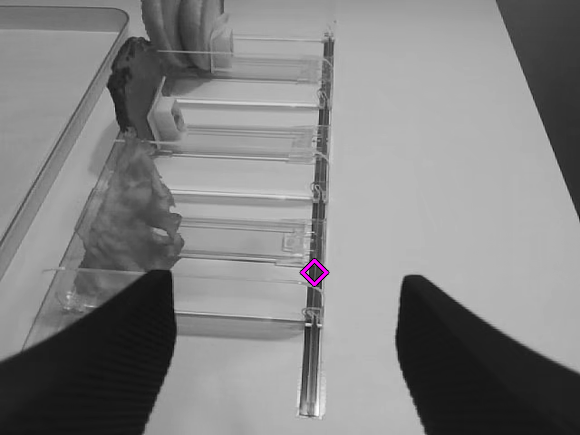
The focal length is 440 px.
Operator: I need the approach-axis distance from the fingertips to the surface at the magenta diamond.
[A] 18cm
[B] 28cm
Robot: A
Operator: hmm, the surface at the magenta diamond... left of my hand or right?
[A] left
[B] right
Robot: B
